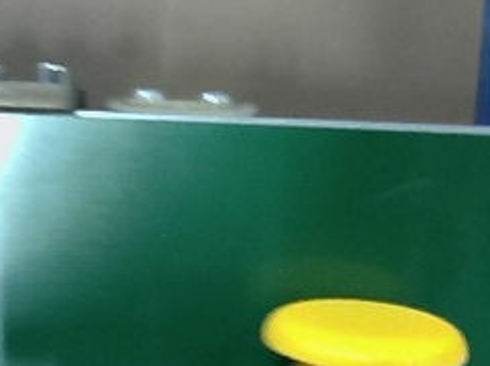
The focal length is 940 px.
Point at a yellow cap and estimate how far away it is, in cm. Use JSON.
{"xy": [363, 346], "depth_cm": 21.4}
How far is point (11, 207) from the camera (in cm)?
22.8
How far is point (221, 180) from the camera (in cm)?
22.8
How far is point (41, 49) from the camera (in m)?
0.296
